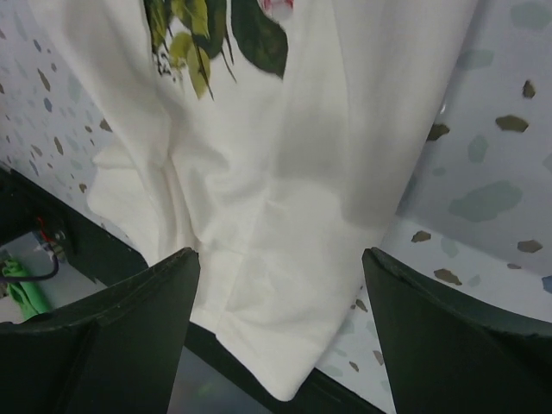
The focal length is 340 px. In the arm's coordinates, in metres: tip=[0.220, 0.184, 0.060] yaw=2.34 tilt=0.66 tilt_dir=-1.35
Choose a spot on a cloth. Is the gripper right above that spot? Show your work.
Cloth: pixel (271, 128)
Where the gripper would land: (328, 207)
Offset right in the picture ≈ -0.039 m
Offset up in the picture ≈ 0.035 m
Picture right, in the arm's axes = (cos(yaw), sin(yaw)) = (cos(2.34), sin(2.34)) = (-0.696, 0.718)
Picture up, in the arm's axes = (-sin(yaw), cos(yaw)) = (-0.718, -0.696)
Move = offset right × picture right + offset up × picture up = -0.039 × (-0.696, 0.718) + 0.035 × (-0.718, -0.696) = (0.002, -0.052) m
Target = tip + move = (0.220, 0.184) + (0.002, -0.052) = (0.222, 0.132) m
Length of the move = √(0.002² + (-0.052)²) = 0.052 m
Lined up (within 0.02 m)? 0.052 ≥ 0.02, so no
